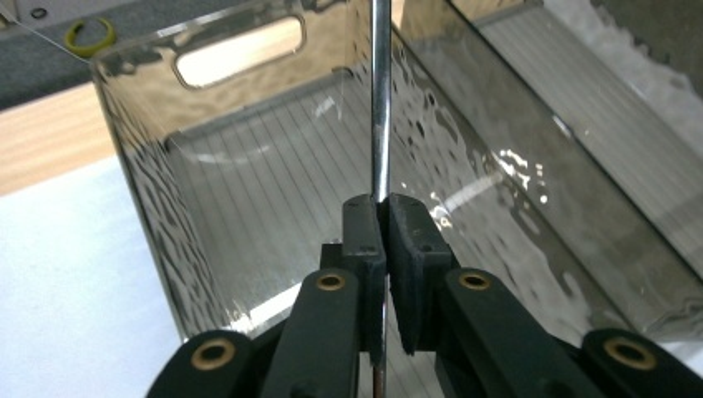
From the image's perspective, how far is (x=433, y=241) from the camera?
81 mm

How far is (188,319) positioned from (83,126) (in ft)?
0.653

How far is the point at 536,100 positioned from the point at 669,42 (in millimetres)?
154

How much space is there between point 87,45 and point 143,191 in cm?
122.7

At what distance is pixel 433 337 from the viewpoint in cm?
7.8

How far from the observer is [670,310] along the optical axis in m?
0.163

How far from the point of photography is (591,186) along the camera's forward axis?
0.569ft

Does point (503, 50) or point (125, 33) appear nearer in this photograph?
point (503, 50)

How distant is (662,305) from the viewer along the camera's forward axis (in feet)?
0.542

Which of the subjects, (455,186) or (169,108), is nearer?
(455,186)

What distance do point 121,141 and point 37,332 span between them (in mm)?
123

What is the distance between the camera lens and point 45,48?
1.059 m

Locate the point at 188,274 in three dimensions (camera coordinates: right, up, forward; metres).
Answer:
(-0.077, -0.036, 0.170)

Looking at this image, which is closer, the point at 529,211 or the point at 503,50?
the point at 529,211

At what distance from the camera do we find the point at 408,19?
0.255 metres

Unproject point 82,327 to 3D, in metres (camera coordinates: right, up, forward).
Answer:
(-0.150, -0.072, 0.199)

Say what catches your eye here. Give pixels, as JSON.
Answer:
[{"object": "thin metal rod", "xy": [378, 100]}]

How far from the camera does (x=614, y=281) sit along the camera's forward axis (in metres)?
0.185
